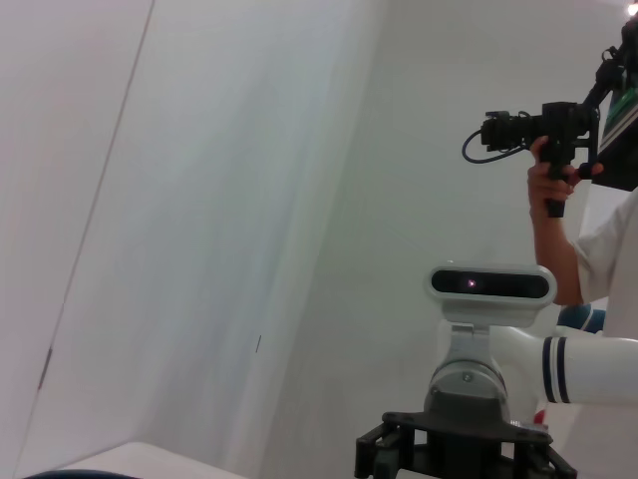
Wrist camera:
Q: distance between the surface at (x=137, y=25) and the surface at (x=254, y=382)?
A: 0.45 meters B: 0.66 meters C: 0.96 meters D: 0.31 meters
C
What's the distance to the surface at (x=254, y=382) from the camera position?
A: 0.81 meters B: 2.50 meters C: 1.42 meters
C
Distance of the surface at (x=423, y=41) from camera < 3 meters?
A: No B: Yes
B
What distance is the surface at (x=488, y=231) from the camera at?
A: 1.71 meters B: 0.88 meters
A
